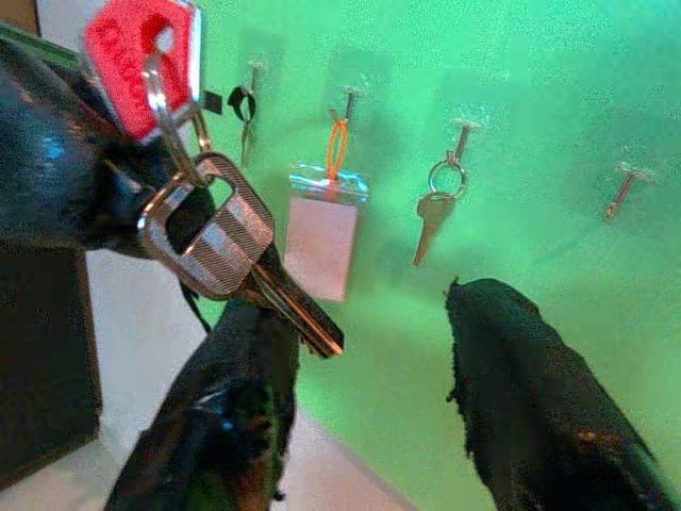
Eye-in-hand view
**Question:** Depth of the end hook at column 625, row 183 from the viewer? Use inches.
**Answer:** roughly 7 inches

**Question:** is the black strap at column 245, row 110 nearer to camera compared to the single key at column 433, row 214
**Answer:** no

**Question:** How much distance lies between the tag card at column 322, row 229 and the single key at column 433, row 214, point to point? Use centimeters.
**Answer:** roughly 8 centimeters

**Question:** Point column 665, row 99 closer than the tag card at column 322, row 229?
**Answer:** yes

